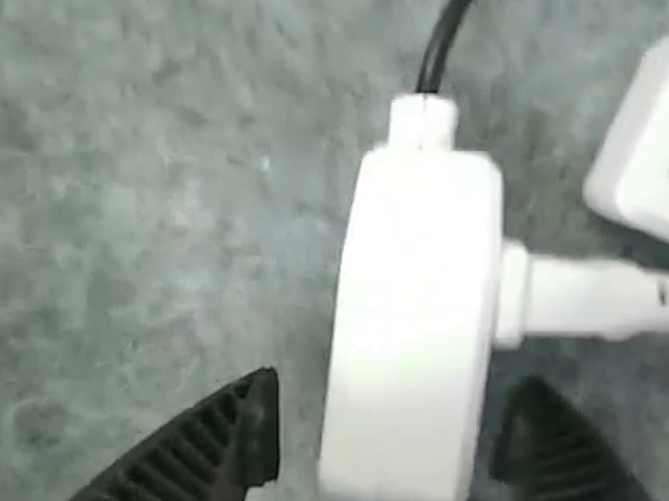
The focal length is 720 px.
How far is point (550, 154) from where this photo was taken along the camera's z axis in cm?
12.0

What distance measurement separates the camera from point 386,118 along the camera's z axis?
0.396 feet

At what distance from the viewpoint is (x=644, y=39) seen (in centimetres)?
11.8

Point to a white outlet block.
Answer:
(410, 297)

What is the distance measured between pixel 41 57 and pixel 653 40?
0.100 meters

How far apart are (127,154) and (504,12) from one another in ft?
0.217

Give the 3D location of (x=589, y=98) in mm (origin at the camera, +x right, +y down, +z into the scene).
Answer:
(42, -25, 119)

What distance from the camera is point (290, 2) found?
0.120 meters

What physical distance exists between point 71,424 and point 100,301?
0.023 m

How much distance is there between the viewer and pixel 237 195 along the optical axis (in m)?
0.123

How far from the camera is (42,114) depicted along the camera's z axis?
123 millimetres

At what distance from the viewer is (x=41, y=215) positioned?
4.91 inches

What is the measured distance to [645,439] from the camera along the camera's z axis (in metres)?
0.124

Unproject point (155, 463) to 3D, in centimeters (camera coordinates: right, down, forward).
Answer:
(-2.5, 2.9, 9.9)

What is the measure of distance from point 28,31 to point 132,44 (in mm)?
18
